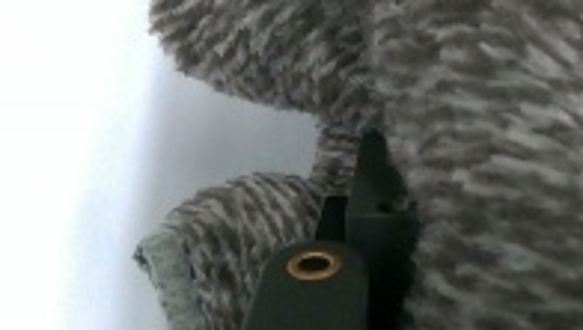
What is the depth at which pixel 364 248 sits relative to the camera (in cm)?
8.0

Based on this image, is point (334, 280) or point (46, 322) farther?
point (46, 322)

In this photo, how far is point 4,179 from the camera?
20.8 centimetres

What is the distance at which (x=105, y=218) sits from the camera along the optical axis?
203mm

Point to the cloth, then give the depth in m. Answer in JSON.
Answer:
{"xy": [495, 16], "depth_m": 0.071}

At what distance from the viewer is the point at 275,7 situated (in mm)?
100

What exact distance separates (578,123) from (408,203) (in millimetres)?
23

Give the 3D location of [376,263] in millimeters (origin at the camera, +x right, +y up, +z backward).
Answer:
(11, -12, -80)

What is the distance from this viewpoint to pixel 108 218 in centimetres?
20.2

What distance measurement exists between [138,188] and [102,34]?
0.050 meters

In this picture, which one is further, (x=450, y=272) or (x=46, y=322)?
(x=46, y=322)

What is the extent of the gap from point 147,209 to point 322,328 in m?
0.142

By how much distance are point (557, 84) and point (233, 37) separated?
57mm

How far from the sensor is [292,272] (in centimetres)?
7.7

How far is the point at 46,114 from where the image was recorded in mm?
210

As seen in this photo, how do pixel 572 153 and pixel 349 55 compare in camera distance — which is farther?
pixel 349 55

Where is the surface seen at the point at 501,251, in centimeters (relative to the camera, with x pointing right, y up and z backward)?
(2.3, -0.9, -6.8)

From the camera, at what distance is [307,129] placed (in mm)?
200
